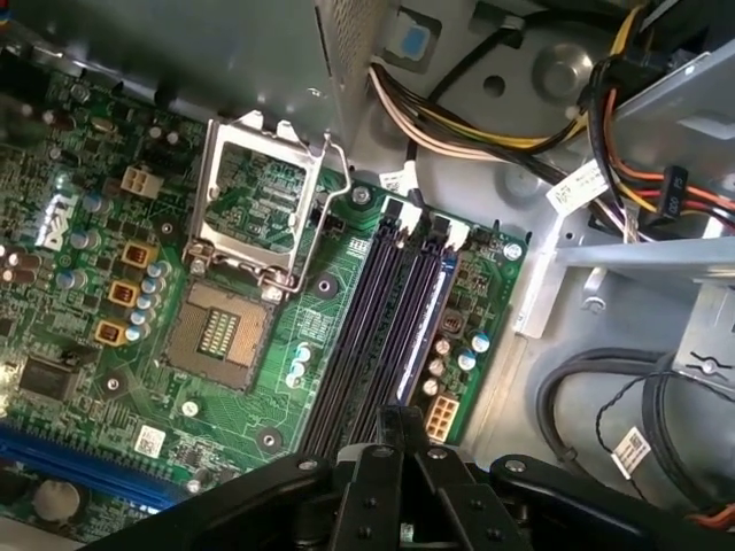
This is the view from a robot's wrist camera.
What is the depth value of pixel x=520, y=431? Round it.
approx. 9 in
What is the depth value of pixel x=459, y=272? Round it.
approx. 8 in
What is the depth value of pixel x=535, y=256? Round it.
approx. 8 in
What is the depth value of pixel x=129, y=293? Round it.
approx. 8 in
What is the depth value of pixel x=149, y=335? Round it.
approx. 8 in
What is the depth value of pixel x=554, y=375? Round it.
approx. 8 in
